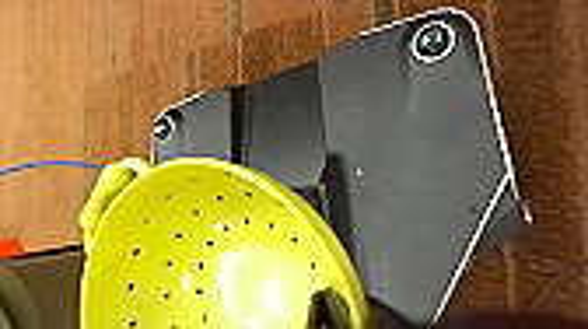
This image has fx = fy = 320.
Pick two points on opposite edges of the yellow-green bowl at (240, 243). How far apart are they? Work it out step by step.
Physical size ~ 10.4 cm
Edge pixels: (85, 243), (337, 243)
Apparent size = 337 - 85 = 252 px
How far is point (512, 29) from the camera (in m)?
0.619
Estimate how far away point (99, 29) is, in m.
1.287
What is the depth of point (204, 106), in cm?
63.2
